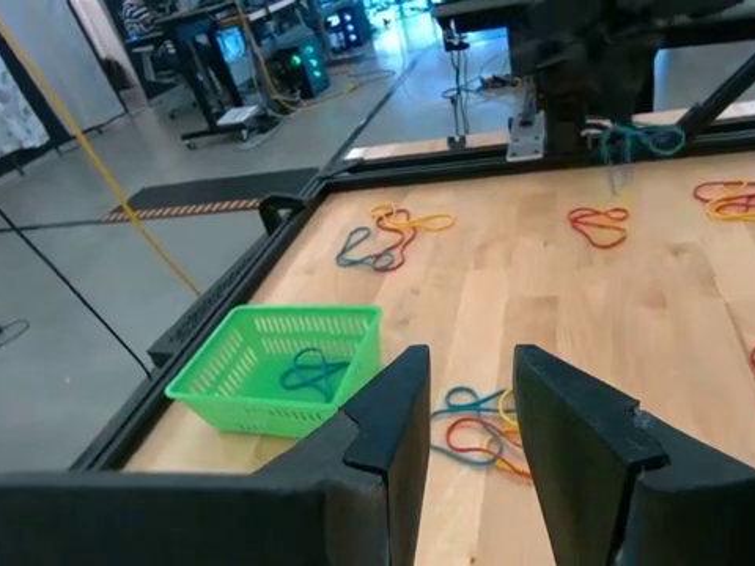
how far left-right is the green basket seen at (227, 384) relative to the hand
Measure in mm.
left 188
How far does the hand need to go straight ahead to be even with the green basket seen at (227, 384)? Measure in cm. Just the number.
29.9
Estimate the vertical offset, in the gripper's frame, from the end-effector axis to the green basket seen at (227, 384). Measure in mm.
down 180
